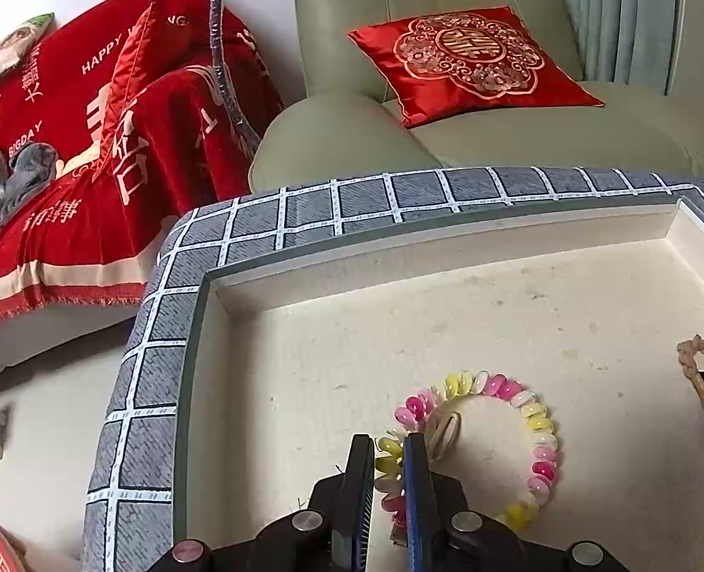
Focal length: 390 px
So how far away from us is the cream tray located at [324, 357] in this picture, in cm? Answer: 17.5 centimeters.
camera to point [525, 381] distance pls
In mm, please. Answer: 147 millimeters.
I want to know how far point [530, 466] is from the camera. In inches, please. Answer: 4.7 inches.
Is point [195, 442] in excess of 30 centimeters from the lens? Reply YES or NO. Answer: NO.
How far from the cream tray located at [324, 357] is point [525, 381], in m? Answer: 0.090 meters.
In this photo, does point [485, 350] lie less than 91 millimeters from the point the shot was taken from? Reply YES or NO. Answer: NO.
